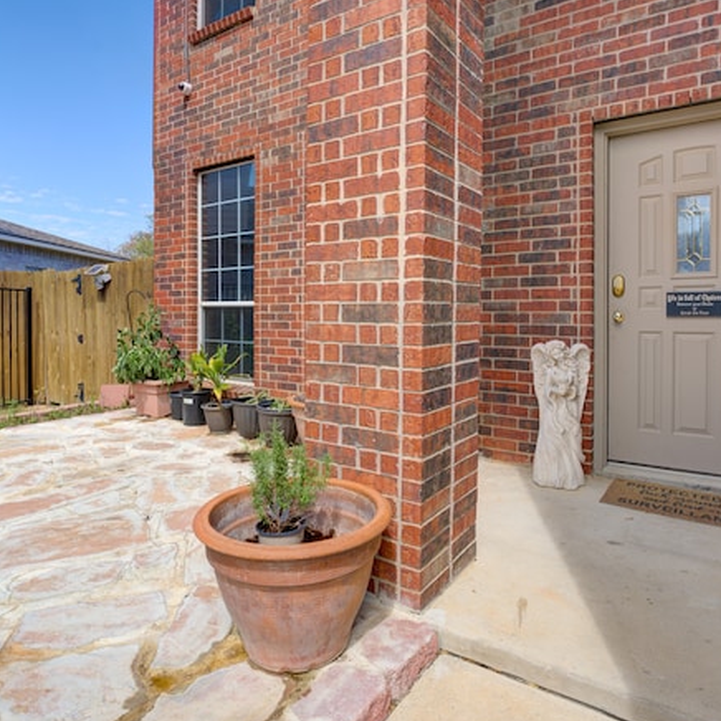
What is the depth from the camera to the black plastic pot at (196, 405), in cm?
493.8
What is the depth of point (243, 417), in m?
4.488
